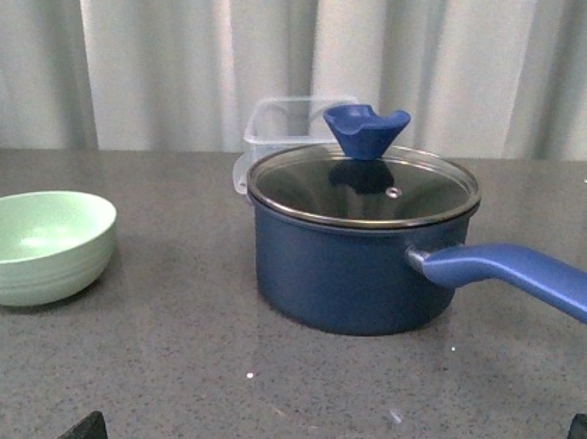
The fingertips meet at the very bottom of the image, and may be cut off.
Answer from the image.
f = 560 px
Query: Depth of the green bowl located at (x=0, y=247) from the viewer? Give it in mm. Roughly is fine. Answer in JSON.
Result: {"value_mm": 462}
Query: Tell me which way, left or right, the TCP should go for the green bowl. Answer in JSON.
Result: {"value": "left"}
